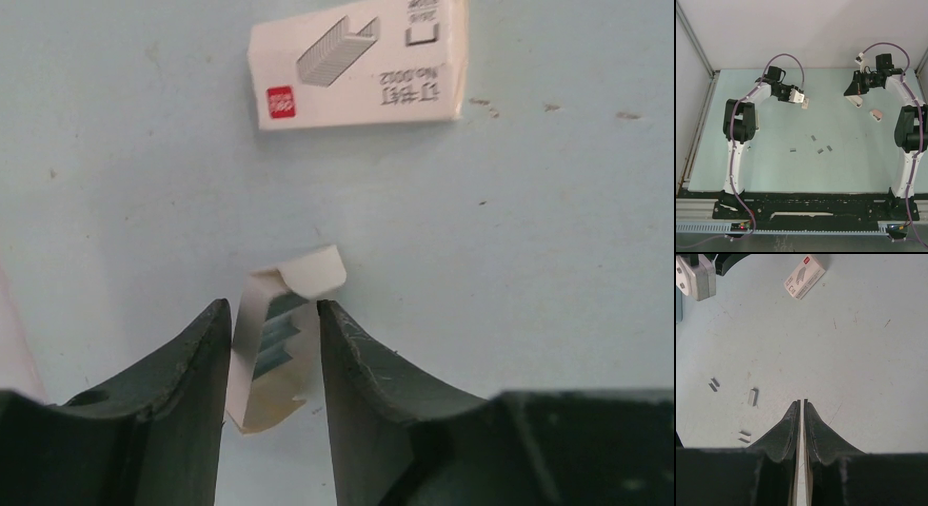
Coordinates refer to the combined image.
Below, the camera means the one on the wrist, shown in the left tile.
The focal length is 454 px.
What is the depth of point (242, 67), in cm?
14.9
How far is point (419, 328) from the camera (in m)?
0.14
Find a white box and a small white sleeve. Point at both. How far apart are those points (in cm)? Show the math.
White box: at (357, 63), depth ≈ 10.9 cm
Small white sleeve: at (300, 276), depth ≈ 14.0 cm
Gap in the image plane ≈ 5.4 cm
Depth gap = 14.0 − 10.9 = 3.1 cm
Straight-line distance = √(gap in the image plane² + depth gap²) = √(5.4² + 3.1²) = 6.2 cm
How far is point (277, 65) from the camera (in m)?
0.12
